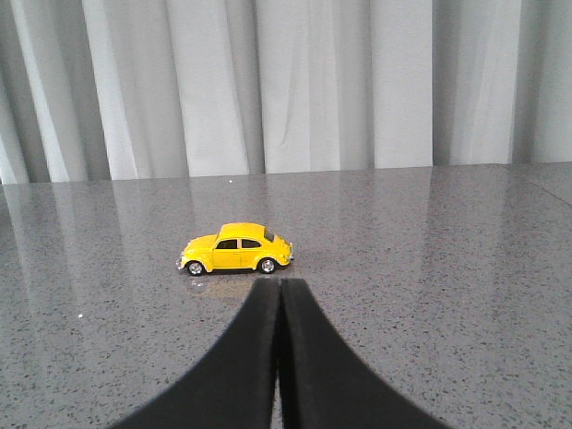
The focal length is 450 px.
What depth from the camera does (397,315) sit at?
35.6 centimetres

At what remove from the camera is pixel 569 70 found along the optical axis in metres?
0.688

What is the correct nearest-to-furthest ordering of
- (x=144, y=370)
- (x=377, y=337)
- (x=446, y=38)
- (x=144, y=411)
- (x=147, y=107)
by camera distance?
1. (x=144, y=411)
2. (x=144, y=370)
3. (x=377, y=337)
4. (x=446, y=38)
5. (x=147, y=107)

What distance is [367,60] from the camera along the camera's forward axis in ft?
2.321

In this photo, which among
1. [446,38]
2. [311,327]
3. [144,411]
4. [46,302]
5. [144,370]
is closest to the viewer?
[144,411]

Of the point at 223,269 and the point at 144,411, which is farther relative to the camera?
the point at 223,269

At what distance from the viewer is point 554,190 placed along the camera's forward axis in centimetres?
62.0

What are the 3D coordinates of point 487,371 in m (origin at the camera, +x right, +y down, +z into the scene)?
(0.128, 0.099, 0.295)

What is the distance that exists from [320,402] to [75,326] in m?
0.348

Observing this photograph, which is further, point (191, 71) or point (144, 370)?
point (191, 71)

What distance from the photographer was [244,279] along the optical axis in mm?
423

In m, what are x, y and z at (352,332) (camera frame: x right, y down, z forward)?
(0.049, 0.087, 0.339)

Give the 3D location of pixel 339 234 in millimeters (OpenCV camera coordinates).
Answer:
(59, 23, 509)

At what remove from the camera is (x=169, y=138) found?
768 millimetres

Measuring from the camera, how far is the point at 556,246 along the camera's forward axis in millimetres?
461

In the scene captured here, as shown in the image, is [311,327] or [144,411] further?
[311,327]

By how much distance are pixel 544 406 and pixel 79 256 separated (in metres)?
0.428

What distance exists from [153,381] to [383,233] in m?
0.297

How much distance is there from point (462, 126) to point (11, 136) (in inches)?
29.21

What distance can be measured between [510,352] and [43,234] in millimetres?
498

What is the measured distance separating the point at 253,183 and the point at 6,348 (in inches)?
16.90

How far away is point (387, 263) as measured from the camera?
0.440m

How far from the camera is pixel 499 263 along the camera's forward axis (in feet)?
1.414
